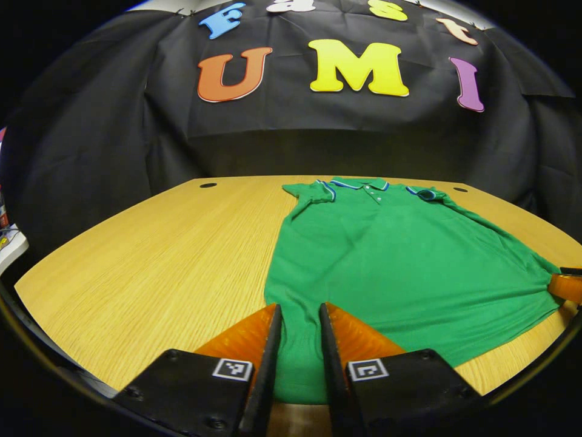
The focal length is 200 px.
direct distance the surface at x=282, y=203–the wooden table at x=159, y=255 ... 257 millimeters.
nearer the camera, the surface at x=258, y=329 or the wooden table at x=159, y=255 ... The surface at x=258, y=329.
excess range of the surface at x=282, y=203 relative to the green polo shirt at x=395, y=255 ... 190 millimeters.
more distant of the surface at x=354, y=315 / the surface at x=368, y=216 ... The surface at x=368, y=216.
